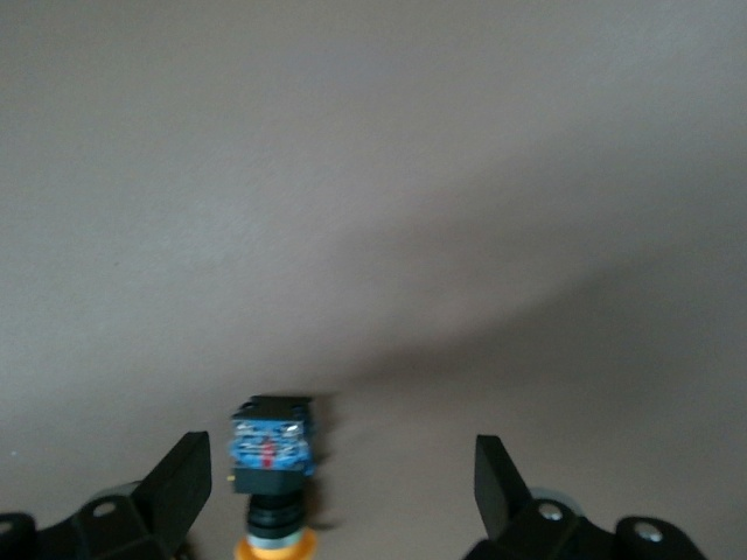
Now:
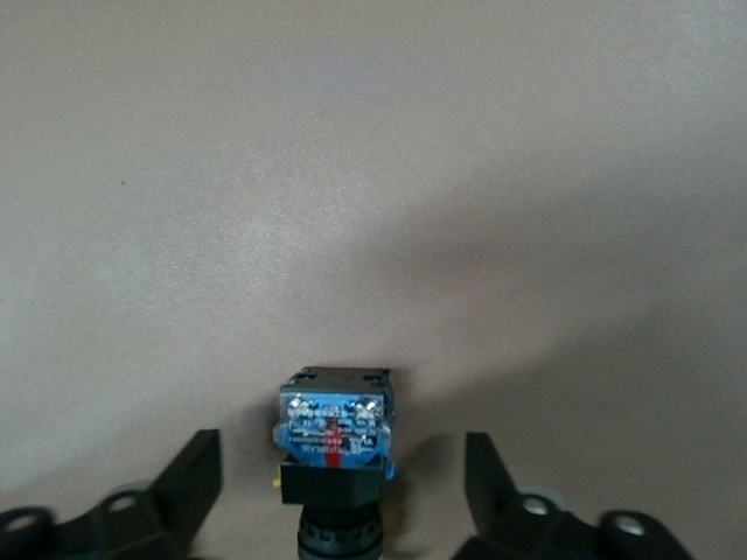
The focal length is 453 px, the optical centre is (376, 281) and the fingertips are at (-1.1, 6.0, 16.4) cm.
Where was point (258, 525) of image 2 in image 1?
[219, 507]
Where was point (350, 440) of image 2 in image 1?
[279, 451]
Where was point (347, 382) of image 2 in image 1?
[279, 411]
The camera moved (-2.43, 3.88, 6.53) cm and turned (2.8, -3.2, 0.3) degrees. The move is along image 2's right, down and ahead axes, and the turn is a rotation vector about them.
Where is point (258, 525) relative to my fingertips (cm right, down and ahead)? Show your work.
Match in image 1: (219, 507)
Lens distortion: small
Corrected for the turn = (219, 507) rotated by (-2.8, 3.2, -0.3) degrees = (244, 532)
Shift in x = 244 - 258 = -14 px
Pixels from centre = 244 - 376 = -132 px
Depth = (focal length * move right - pixels from centre * move ahead) / shift = (453 * (-2.43) - (-132) * 6.53) / (-14) = (-1100.79 - (-861.96)) / (-14) = -238.83 / (-14) = 17.1 cm
Right of the camera ≈ -4.5 cm
Down from the camera ≈ 9.4 cm
From the fingertips = (right, down, depth) - fingertips = (-4.5, 9.4, 17.1) - (-1.1, 6.0, 16.4) = (-3.4, 3.4, 0.7) cm
Between the fingers? no
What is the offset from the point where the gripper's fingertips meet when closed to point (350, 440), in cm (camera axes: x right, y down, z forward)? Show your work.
Match in image 1: (279, 451)
Lens distortion: small
Corrected for the turn = (279, 451) rotated by (-2.8, 3.2, -0.3) degrees = (304, 475)
Shift in x = 304 - 350 = -46 px
Pixels from centre = 304 - 376 = -72 px
Depth = (focal length * move right - pixels from centre * move ahead) / shift = (453 * (-2.43) - (-72) * 6.53) / (-46) = (-1100.79 - (-470.16)) / (-46) = -630.63 / (-46) = 13.7 cm
Right of the camera = (x - centre x) * depth / focal length = (350 - 376) * 13.7 / 453 = -0.8 cm
Down from the camera = (y - centre y) * depth / focal length = (440 - 281) * 13.7 / 453 = 4.8 cm
From the fingertips = (right, down, depth) - fingertips = (-0.8, 4.8, 13.7) - (-1.1, 6.0, 16.4) = (0.3, -1.2, -2.7) cm
Between the fingers? maybe
